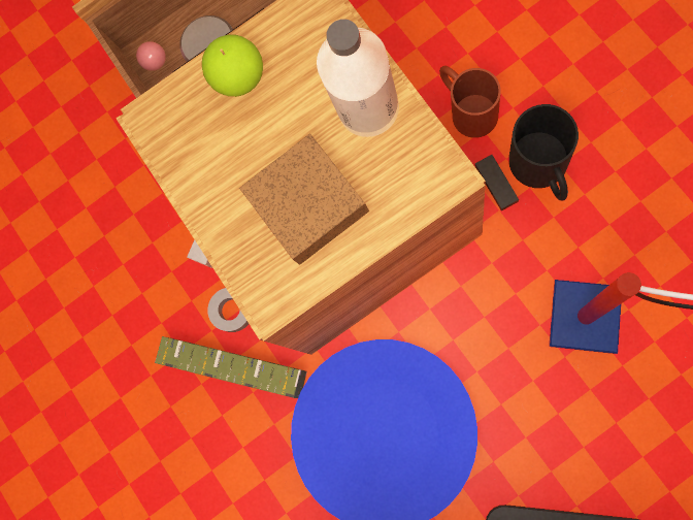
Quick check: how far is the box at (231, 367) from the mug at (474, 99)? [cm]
51.5 cm
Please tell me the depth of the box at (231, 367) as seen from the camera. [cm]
109.4 cm
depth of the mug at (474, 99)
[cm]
115.0 cm
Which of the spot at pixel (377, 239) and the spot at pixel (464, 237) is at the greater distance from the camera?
the spot at pixel (464, 237)
